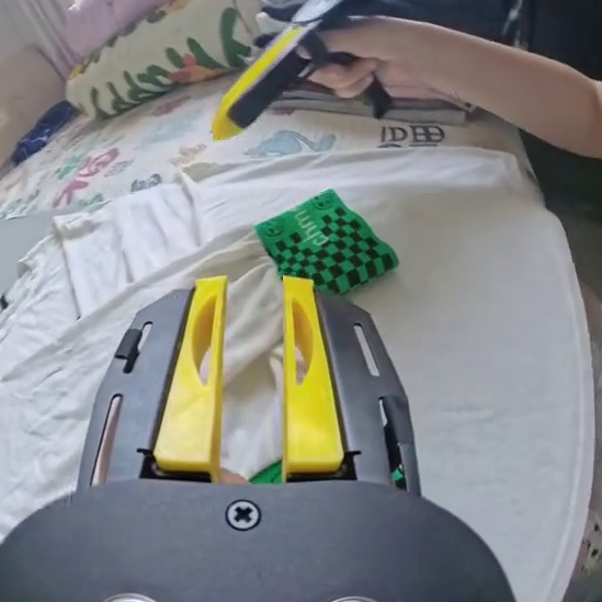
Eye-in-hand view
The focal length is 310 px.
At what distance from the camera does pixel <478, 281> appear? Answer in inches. approx. 10.0 in
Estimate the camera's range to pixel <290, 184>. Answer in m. approx. 0.397 m
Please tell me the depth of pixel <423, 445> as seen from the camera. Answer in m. approx. 0.200 m
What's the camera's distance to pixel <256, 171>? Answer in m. approx. 0.433 m
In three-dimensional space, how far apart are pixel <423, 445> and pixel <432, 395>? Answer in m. approx. 0.038 m
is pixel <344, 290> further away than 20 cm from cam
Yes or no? yes
